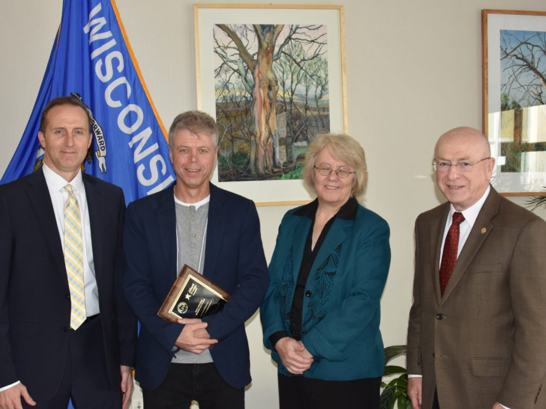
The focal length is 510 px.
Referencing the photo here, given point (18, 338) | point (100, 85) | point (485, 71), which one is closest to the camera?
point (18, 338)

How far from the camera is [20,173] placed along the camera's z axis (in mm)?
2912

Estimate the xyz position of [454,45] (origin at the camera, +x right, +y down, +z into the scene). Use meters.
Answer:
(1.30, -1.14, 3.67)

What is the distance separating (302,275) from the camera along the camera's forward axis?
2.24 metres

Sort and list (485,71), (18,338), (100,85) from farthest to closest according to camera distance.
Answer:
(485,71) > (100,85) > (18,338)

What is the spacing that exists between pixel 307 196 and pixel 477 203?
1.57 metres

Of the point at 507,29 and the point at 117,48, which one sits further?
the point at 507,29

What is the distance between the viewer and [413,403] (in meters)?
2.23

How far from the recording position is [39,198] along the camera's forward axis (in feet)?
6.67

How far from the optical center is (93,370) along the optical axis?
208cm

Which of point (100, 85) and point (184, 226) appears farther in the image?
point (100, 85)

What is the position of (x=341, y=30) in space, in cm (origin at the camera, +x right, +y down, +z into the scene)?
(46, -118, 347)

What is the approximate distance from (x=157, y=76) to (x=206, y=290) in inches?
71.2

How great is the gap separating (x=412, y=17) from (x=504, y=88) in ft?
2.72

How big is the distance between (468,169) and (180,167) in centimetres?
116

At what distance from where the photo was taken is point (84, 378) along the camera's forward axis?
2046 mm

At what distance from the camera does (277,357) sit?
225 centimetres

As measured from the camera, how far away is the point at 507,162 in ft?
12.1

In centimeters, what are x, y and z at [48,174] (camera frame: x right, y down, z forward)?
(-94, -13, 212)

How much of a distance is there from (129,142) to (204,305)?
1.36 metres

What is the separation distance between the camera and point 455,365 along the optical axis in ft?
6.35

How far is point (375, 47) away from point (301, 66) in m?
0.56
